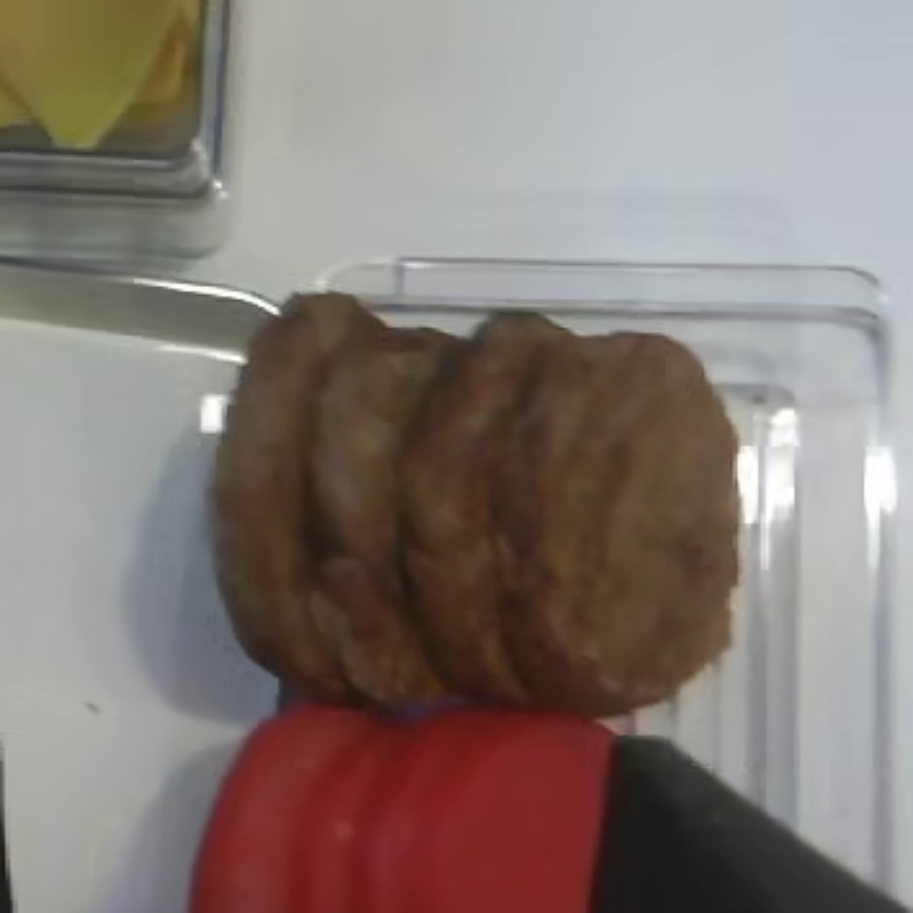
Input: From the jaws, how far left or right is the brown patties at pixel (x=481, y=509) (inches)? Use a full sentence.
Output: To be in line with the brown patties at pixel (x=481, y=509), the fingertips should slide 1.5 in to the right.
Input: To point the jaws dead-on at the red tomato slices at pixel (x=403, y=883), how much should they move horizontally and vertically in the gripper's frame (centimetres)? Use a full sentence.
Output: The in-plane displacement from the gripper axis to the red tomato slices at pixel (x=403, y=883) amounts to 2.3 cm to the right and 9.7 cm down.
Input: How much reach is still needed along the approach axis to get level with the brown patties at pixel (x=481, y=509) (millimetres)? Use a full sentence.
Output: The forward distance from the fingertips along the approach axis to the brown patties at pixel (x=481, y=509) is 154 mm.
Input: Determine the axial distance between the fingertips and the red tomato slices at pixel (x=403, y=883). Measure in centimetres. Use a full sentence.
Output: Ignoring sideways offset, the red tomato slices at pixel (x=403, y=883) is ahead of the fingertips along the tool axis by 12.7 cm.
